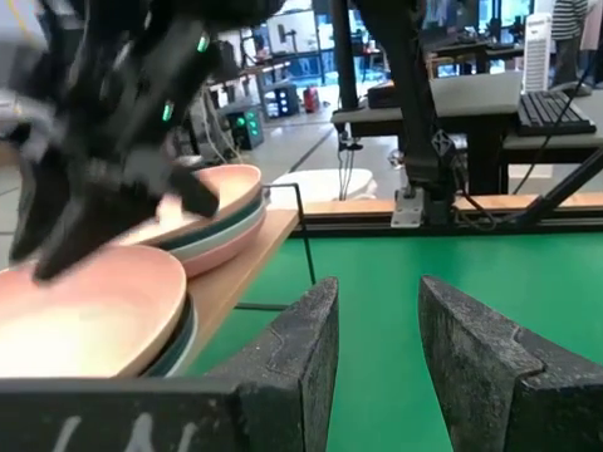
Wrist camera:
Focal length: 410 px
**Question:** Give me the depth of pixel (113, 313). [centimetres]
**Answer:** about 28.9 centimetres

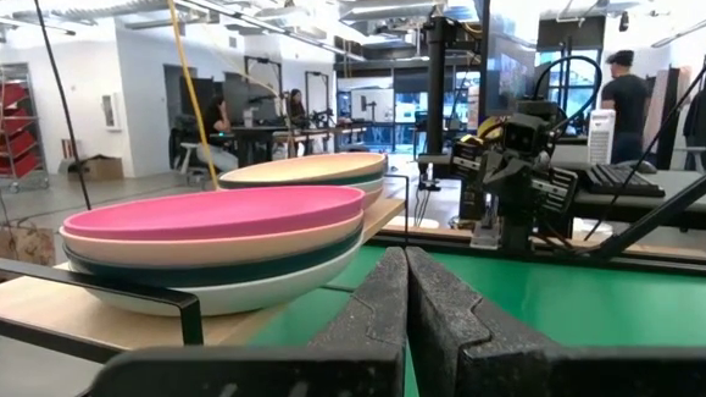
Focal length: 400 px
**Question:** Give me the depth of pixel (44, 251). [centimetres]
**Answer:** about 277.0 centimetres

